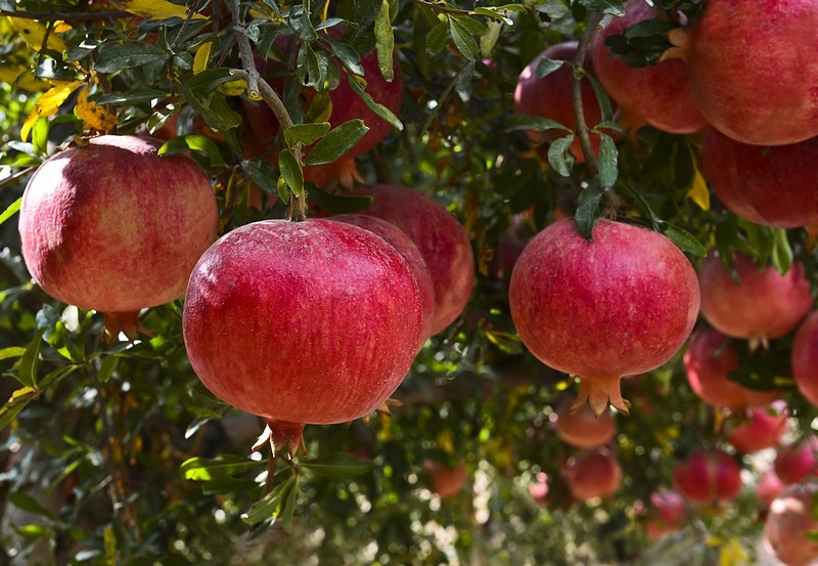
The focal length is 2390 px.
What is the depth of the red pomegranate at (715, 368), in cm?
169.2
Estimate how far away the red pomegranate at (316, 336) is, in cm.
101.6
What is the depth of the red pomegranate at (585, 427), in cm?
270.7
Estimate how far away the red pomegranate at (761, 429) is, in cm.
285.2
